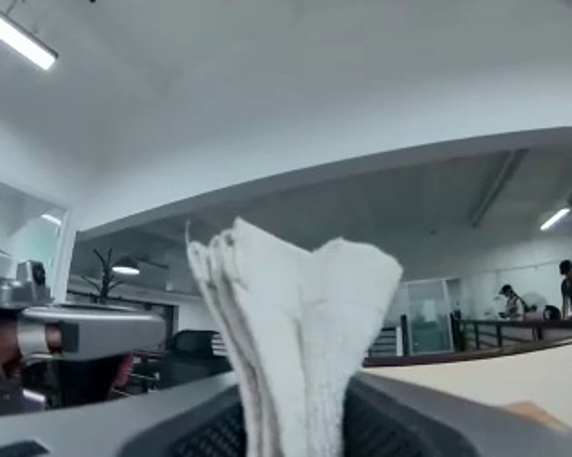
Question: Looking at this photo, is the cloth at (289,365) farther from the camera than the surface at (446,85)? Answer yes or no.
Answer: no

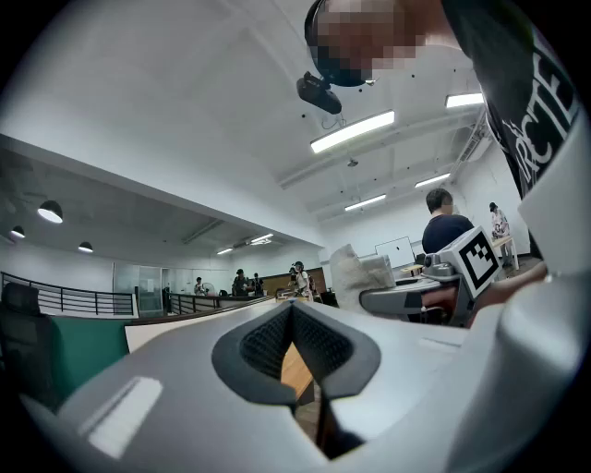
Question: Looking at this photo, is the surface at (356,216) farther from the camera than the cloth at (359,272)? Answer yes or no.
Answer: yes

